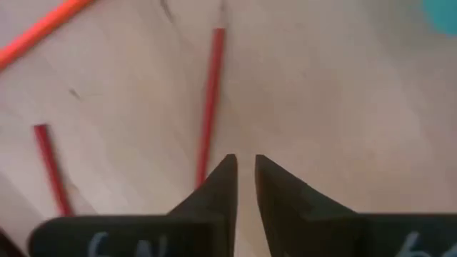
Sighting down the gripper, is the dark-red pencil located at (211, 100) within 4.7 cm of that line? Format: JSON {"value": true}
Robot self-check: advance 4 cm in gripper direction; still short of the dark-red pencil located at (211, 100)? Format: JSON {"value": true}
